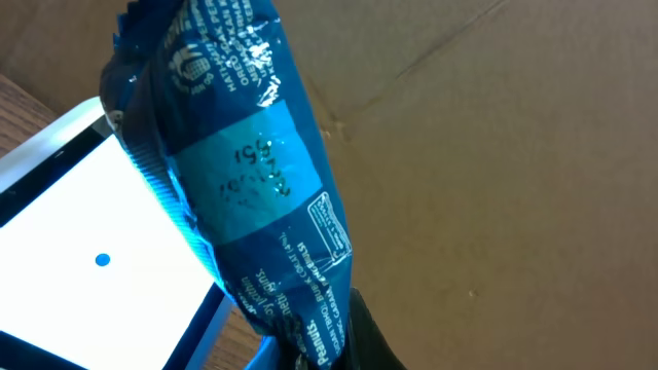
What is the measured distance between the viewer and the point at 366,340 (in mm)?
64

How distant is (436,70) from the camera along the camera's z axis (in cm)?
17.9

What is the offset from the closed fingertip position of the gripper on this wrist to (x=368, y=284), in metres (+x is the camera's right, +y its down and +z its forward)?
(0.037, 0.053, 0.195)

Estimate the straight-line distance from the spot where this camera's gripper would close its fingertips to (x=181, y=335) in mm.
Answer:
54

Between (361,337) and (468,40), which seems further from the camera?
(468,40)

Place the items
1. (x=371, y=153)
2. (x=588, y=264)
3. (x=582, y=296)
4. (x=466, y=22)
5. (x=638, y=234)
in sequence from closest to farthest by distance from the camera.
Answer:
(x=466, y=22), (x=371, y=153), (x=638, y=234), (x=588, y=264), (x=582, y=296)

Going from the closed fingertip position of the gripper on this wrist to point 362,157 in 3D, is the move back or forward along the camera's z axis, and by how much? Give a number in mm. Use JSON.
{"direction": "forward", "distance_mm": 120}

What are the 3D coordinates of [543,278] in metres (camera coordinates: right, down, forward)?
(0.179, 0.078, 0.272)

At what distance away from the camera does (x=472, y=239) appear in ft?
0.83

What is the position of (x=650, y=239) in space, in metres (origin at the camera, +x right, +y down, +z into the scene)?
(0.236, 0.041, 0.240)

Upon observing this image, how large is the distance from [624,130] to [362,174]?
0.507 ft

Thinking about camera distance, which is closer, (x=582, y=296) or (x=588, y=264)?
(x=588, y=264)

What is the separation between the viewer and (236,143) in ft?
0.20

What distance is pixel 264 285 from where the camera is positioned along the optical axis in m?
0.07

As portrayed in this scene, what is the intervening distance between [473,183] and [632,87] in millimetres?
95

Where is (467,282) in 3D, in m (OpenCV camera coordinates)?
(0.120, 0.084, 0.283)

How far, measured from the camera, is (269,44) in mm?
62

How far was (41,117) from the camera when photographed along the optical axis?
18.6 centimetres

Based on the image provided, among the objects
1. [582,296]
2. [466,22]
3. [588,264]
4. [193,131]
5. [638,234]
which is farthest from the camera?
[582,296]

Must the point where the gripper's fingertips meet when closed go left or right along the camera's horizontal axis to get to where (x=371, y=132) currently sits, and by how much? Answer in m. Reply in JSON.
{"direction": "right", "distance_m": 0.028}

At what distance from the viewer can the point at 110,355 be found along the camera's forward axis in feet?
0.32

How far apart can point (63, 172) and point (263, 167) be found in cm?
8.1

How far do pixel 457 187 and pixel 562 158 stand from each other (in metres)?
0.07

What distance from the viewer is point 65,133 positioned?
0.348 feet

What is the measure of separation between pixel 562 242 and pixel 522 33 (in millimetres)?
164

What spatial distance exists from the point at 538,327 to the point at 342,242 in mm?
337

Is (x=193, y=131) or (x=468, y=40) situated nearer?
(x=193, y=131)
